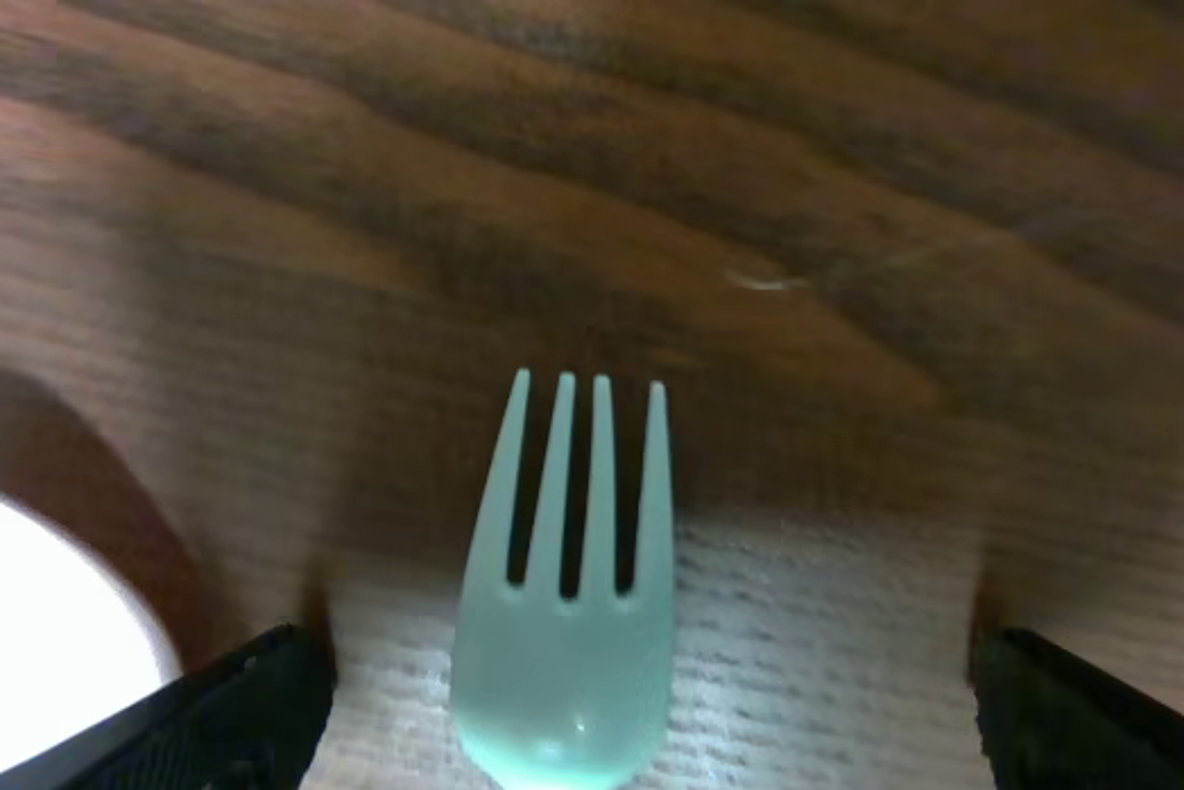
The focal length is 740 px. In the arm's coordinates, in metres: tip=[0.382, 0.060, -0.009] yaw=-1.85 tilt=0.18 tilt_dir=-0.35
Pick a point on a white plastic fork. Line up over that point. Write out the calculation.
White plastic fork: pixel (562, 659)
Going straight down, the gripper lands at: (634, 669)
Offset right in the picture ≈ -0.008 m
Offset up in the picture ≈ 0.009 m
Picture right, in the arm's axes = (cos(yaw), sin(yaw)) = (cos(-1.85), sin(-1.85)) = (-0.276, -0.961)
Picture up, in the arm's axes = (-sin(yaw), cos(yaw)) = (0.961, -0.276)
Move = offset right * picture right + offset up * picture up = -0.008 * (-0.276, -0.961) + 0.009 * (0.961, -0.276) = (0.011, 0.005) m
Target = tip + move = (0.382, 0.060) + (0.011, 0.005) = (0.393, 0.065) m
Distance to move = sqrt(0.011^2 + 0.005^2) = 0.012 m
Already lined up (within 0.02 m)? 0.012 < 0.02, so yes
